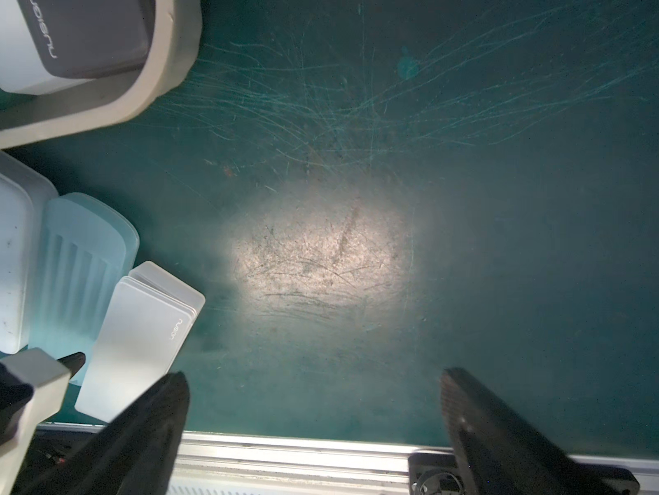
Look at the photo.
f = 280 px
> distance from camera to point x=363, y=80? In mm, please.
about 177 mm
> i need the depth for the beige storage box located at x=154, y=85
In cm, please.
about 12.9 cm
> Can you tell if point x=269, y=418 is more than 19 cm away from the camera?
yes
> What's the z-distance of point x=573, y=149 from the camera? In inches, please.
about 7.3 in
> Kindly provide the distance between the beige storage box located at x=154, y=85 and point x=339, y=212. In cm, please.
about 13.5 cm
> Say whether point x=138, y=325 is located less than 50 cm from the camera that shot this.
yes
